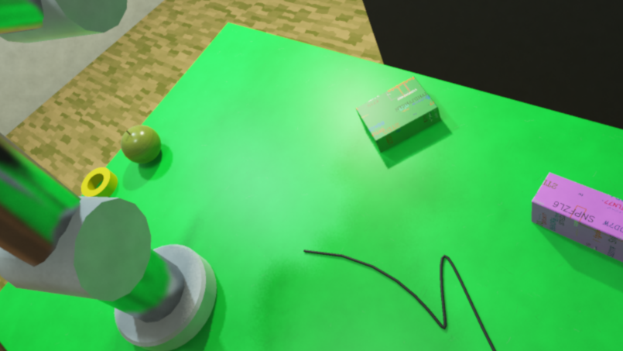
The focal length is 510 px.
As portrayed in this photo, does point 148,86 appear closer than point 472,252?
No

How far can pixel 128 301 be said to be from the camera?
1.874ft

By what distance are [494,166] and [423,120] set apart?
108mm

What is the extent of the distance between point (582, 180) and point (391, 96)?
0.257 m

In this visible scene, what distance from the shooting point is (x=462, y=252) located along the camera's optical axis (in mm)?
573

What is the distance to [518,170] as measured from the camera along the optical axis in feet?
1.968

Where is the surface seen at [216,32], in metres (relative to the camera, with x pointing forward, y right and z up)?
(2.497, -0.466, 0.702)

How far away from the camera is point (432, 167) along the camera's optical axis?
0.643 metres

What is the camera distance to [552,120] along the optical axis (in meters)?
0.619

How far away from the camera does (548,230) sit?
1.810ft

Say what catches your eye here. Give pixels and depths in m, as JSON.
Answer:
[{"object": "box", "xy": [398, 114], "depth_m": 0.668}]

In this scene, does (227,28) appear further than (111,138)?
No

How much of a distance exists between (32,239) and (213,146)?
37.2 centimetres

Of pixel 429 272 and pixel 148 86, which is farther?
pixel 148 86

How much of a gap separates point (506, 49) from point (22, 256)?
101.5cm

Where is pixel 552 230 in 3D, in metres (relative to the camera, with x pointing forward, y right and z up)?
(0.548, 0.261, -0.060)

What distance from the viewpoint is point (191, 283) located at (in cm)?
63.7

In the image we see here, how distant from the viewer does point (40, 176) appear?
18.00 inches
